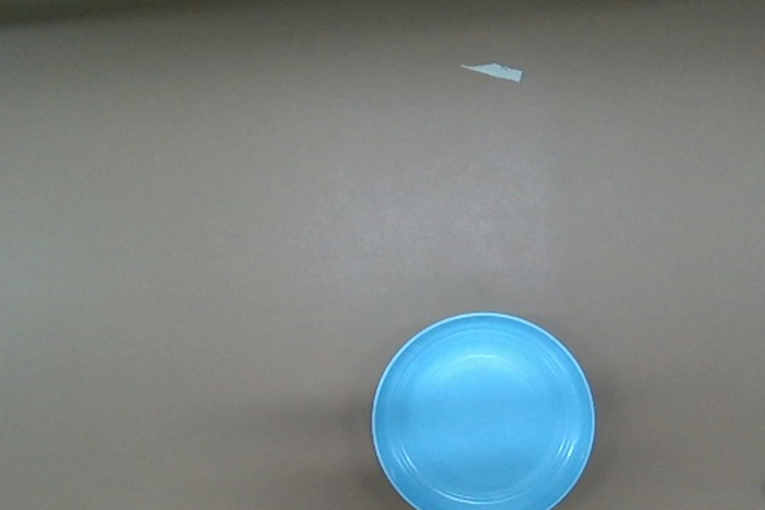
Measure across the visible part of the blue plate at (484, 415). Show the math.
Actual span: about 19.8 cm
Edges: (372, 421), (594, 421)
Apparent span = 594 - 372 = 222 px
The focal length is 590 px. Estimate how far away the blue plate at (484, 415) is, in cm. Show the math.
Depth = focal length * actual span / apparent span = 590 * 19.8 / 222 = 52.6 cm
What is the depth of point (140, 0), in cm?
53.3
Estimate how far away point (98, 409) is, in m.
0.560
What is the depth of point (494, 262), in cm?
53.8
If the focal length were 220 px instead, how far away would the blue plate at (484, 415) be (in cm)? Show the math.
Depth = focal length * actual span / apparent span = 220 * 19.8 / 222 = 19.6 cm
